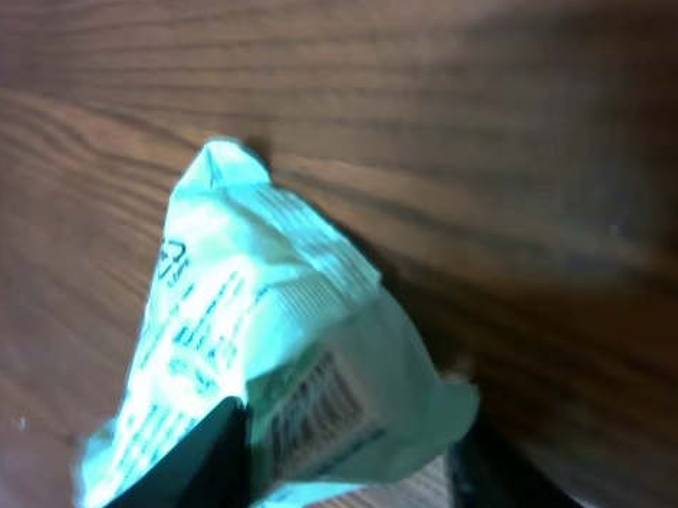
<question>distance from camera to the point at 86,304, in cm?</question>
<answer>18.4 cm</answer>
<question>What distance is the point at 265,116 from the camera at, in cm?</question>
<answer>10.6 cm</answer>
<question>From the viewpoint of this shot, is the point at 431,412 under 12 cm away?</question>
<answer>yes</answer>
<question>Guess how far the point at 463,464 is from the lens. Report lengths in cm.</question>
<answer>8.0 cm</answer>
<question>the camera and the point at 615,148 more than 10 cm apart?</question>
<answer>no</answer>
